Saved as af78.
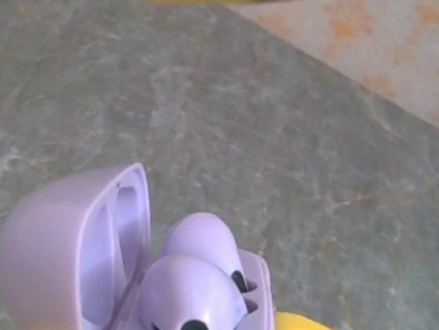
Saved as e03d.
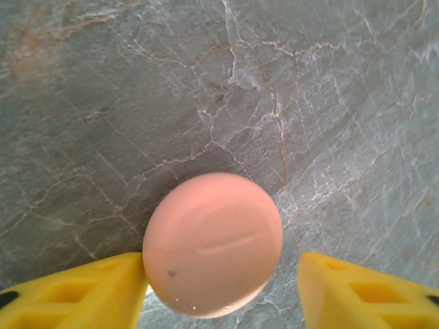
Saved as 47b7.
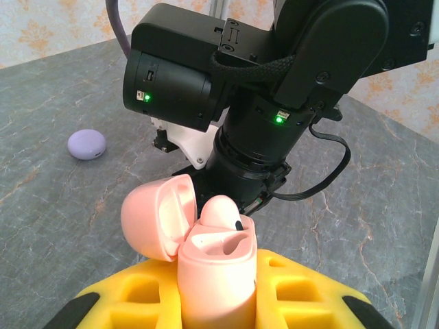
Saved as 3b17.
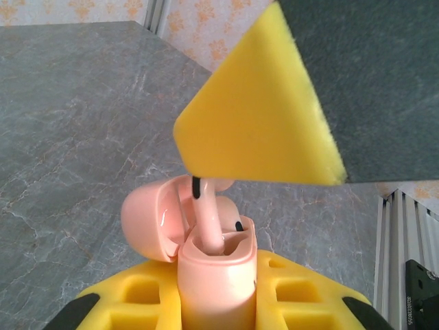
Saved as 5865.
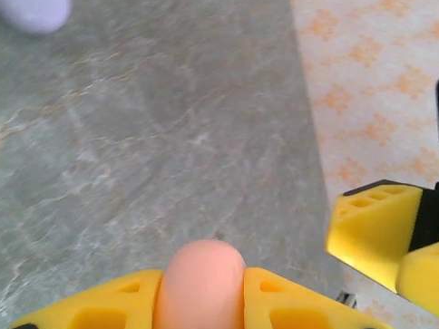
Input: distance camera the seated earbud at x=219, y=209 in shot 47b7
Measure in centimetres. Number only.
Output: 8
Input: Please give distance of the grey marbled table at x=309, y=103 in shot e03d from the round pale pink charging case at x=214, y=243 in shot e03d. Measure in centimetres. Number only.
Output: 8
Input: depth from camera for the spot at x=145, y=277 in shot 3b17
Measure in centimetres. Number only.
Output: 7
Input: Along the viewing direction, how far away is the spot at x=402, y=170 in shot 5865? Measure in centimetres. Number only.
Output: 65
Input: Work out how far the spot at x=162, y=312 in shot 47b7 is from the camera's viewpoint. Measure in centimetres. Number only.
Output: 6
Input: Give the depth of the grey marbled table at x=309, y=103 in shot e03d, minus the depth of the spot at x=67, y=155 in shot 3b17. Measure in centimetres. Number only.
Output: -20
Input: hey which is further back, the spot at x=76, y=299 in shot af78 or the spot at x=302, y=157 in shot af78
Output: spot at x=302, y=157 in shot af78
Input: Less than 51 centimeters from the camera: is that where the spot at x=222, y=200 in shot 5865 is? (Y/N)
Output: Y
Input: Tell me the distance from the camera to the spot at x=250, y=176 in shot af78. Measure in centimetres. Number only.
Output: 44
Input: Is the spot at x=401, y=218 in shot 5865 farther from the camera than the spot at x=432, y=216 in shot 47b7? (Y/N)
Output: N
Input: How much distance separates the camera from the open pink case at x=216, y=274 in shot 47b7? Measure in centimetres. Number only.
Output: 6
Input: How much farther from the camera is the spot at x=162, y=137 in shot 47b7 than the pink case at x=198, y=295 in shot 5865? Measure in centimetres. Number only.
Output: 20
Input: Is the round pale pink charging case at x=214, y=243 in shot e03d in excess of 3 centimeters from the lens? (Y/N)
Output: Y
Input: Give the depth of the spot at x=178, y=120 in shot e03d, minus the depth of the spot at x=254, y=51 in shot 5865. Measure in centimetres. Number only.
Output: -40
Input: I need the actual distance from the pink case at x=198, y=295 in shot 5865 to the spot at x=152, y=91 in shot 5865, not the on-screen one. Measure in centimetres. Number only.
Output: 26
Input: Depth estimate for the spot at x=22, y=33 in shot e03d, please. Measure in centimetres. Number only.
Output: 7
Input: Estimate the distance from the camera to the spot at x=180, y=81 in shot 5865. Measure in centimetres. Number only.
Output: 35
